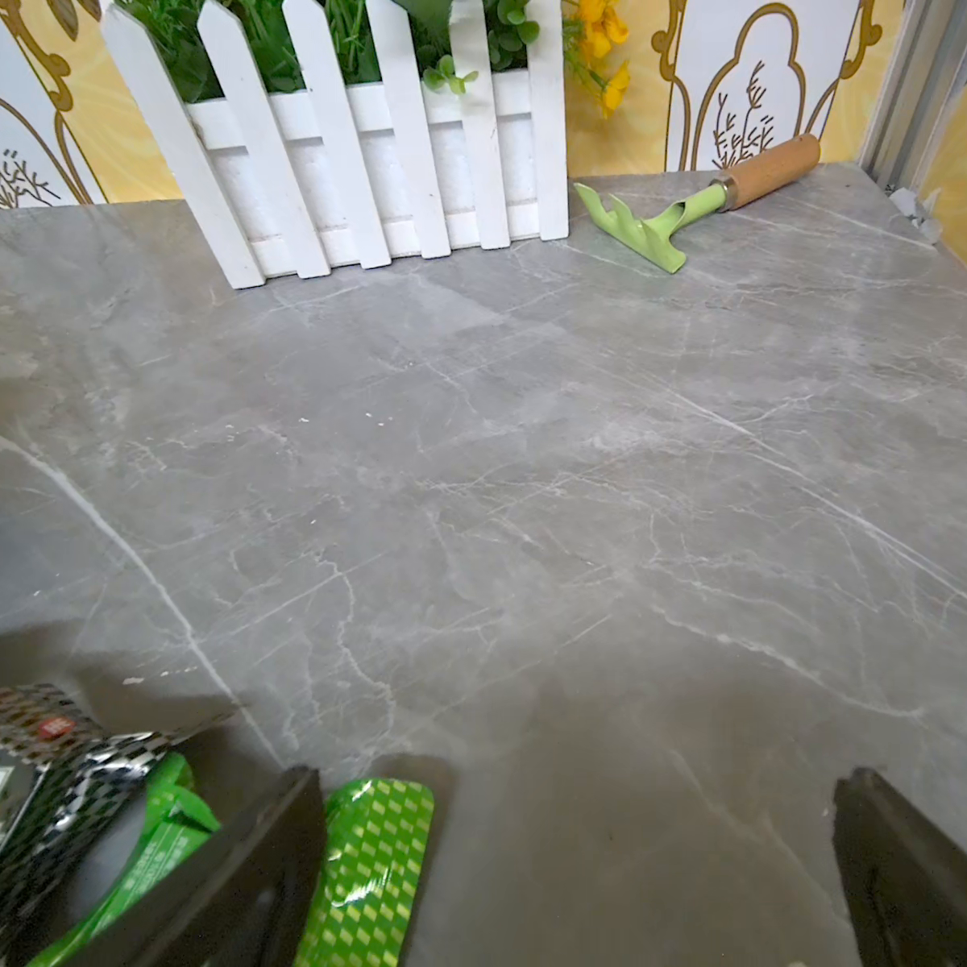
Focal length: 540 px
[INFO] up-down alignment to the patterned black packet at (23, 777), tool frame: 29 millimetres down
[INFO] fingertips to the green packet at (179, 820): 112 millimetres
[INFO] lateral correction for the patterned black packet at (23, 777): 131 millimetres to the left
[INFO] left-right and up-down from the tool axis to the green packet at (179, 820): 99 millimetres to the left / 45 millimetres down
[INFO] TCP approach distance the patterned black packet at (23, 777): 24 millimetres
